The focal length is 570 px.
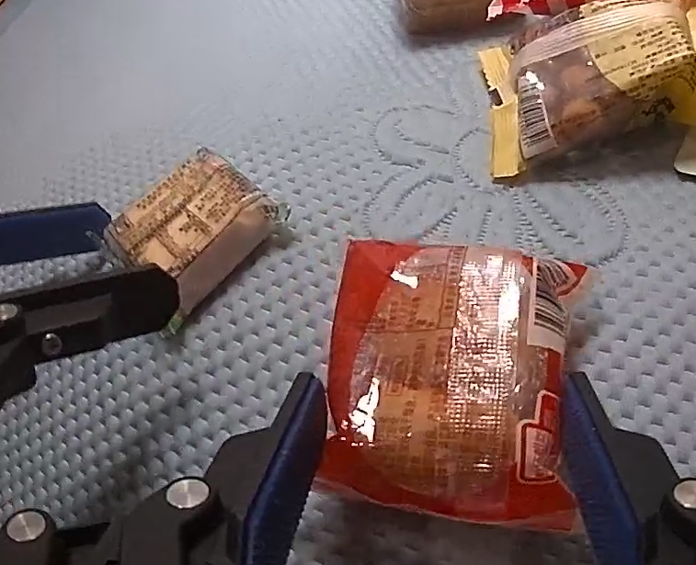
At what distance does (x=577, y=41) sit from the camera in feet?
0.532

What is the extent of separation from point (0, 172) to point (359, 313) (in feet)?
0.802

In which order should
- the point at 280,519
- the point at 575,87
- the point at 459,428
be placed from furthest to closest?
the point at 575,87, the point at 459,428, the point at 280,519

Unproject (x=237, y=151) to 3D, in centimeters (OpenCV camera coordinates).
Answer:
(-4.4, -5.1, 21.7)

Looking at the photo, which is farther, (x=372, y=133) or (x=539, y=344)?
(x=372, y=133)

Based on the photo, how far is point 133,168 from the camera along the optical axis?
0.754 feet

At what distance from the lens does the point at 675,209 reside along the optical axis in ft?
0.506

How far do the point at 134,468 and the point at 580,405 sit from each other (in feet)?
0.417

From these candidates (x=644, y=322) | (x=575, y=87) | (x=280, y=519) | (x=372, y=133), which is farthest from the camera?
(x=372, y=133)

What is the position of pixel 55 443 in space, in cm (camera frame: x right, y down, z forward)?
(-10.0, 5.4, 16.8)

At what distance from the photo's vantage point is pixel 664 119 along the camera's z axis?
0.567 ft

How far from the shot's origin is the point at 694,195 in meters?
0.155

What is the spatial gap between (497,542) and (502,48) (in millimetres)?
175

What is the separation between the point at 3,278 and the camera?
8.57 inches

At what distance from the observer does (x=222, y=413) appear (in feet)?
0.522

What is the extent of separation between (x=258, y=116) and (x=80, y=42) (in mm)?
191

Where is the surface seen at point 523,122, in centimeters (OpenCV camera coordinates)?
(5.5, -5.1, 16.9)

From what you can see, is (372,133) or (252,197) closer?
(252,197)

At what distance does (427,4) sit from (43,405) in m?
0.215

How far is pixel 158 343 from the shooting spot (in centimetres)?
17.8

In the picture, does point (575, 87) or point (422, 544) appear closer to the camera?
point (422, 544)

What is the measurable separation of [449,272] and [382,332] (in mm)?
21

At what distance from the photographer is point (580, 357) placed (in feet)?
0.460
